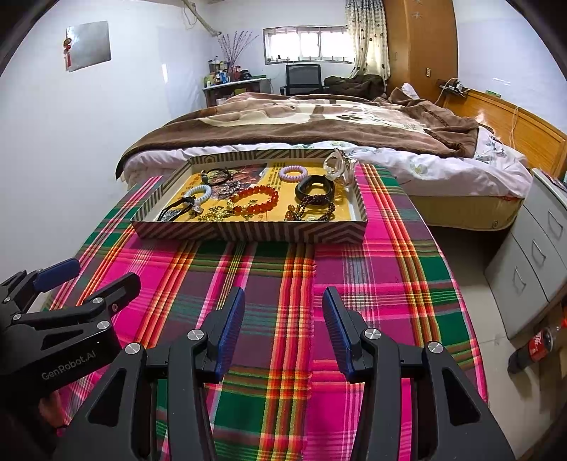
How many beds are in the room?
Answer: Just one.
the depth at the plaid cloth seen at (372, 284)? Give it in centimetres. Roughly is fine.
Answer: 21
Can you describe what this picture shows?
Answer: A black gripper reaches over a table with a bright plaid cloth and a striped tray of bracelets and other jewelry, with a bed, a window and a desk in the room behind.
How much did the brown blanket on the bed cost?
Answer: I can't tell the blanket's price from a photo.
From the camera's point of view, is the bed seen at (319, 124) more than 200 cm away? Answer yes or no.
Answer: no
